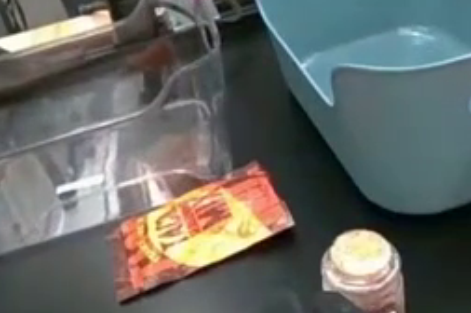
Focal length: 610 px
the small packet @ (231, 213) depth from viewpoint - 41 centimeters
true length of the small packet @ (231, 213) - 12 centimeters
